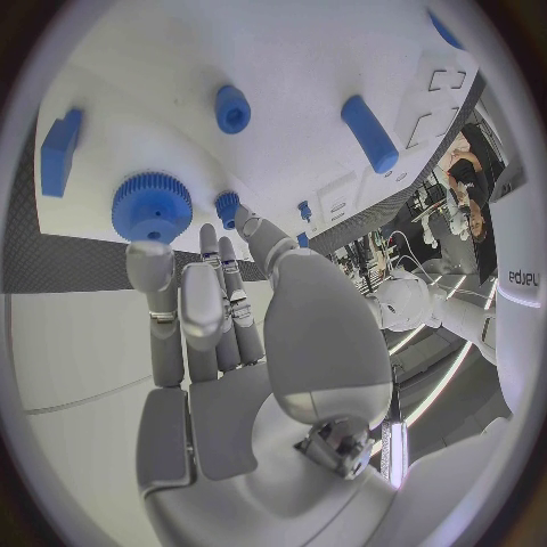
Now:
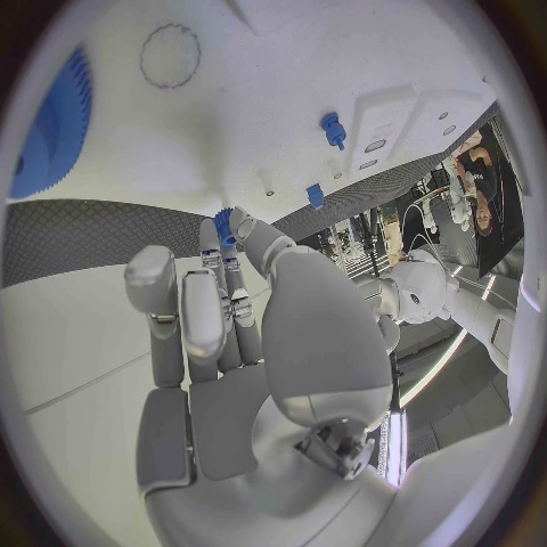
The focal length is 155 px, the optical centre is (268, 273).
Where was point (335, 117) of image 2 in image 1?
[305, 204]
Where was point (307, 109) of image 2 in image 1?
[286, 206]
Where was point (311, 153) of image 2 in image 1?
[294, 221]
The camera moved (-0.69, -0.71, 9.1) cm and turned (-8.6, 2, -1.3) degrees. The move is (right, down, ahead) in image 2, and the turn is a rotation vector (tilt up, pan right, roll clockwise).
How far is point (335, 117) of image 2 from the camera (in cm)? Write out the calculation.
Match in image 1: (305, 204)
Lens distortion: too large to triangulate
Depth ≈ 8.0 cm
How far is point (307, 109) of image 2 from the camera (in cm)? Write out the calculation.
Match in image 1: (286, 206)
Lens distortion: too large to triangulate
Depth ≈ 7.4 cm
